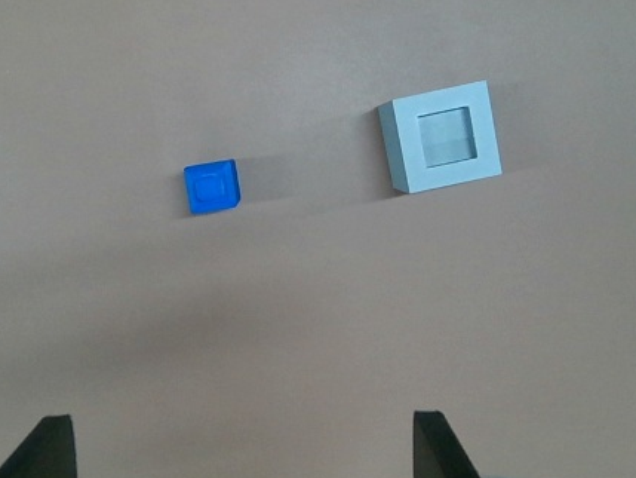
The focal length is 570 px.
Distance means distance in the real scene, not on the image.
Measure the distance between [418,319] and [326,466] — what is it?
20.2 centimetres

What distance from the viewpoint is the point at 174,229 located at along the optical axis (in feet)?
2.03

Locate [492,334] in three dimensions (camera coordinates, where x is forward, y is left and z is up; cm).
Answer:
(66.2, -19.7, -10.7)

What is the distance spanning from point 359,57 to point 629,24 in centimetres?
29.2

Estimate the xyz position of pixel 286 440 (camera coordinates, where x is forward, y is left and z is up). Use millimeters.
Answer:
(664, 36, -230)

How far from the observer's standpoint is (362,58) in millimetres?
603

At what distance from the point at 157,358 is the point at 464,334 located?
34.6cm

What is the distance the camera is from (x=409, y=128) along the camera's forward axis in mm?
542

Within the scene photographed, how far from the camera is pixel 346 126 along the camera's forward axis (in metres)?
0.61

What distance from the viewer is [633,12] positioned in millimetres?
615

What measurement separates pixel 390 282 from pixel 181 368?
0.832 ft

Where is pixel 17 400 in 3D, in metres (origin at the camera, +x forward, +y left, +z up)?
(0.634, 0.341, -0.183)

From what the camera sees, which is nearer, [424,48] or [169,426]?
[424,48]

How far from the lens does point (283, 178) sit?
61.8 cm

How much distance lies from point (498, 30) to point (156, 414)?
567 mm

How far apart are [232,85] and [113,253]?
0.735 ft

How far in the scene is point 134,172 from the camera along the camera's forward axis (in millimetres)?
605

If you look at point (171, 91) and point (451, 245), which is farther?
point (451, 245)

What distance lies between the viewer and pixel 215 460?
26.05 inches

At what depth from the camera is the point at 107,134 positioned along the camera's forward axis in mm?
596
